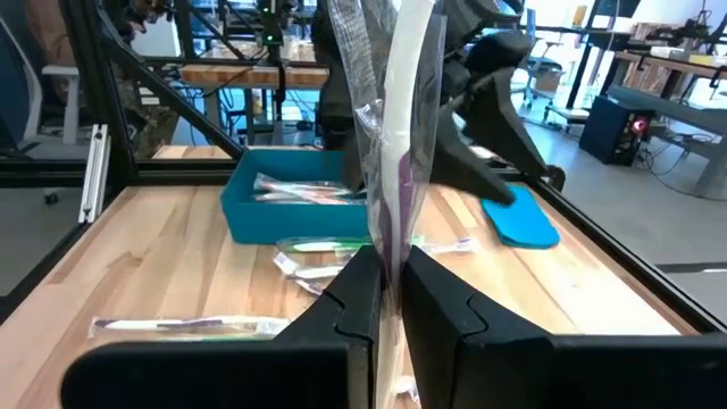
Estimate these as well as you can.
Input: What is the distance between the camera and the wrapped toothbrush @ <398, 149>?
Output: Approximately 100 mm.
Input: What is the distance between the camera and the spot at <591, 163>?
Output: Approximately 3188 mm.
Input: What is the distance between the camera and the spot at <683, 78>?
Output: Approximately 2918 mm.
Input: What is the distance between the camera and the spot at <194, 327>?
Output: Approximately 368 mm.
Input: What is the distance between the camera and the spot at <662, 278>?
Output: Approximately 456 mm.
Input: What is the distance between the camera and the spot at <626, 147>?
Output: Approximately 3117 mm.
